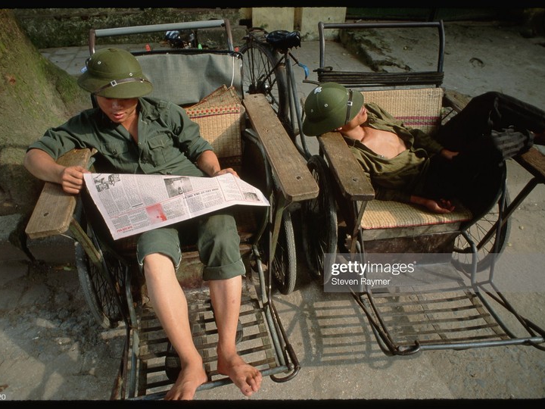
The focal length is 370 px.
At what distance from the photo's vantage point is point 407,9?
6581 millimetres

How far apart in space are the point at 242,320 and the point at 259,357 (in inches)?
9.8

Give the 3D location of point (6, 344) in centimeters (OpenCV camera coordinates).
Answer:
(-166, 88, 225)

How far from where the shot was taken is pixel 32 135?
2663mm

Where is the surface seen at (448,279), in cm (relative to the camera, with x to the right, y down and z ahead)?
(119, 51, 251)

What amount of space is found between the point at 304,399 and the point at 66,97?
3149mm

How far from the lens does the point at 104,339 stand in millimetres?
2306

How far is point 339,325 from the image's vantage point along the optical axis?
95.8 inches

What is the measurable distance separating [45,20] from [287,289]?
585cm

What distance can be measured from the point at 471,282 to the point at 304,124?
4.83 feet

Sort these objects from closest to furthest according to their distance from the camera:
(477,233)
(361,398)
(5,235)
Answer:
(361,398) < (5,235) < (477,233)

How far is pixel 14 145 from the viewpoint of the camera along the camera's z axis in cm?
258

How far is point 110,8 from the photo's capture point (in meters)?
5.68

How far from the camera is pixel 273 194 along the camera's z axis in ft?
7.40

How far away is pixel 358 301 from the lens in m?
2.29

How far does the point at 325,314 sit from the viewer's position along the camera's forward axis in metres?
2.50

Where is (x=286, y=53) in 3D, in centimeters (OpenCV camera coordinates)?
(13, -137, 335)

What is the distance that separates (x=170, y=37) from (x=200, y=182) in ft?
6.50

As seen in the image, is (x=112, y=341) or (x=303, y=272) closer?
(x=112, y=341)

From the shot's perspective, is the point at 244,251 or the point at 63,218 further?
the point at 244,251

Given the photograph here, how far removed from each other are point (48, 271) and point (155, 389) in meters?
1.30

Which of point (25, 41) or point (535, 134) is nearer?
point (535, 134)

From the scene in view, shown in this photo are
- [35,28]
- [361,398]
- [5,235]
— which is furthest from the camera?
[35,28]
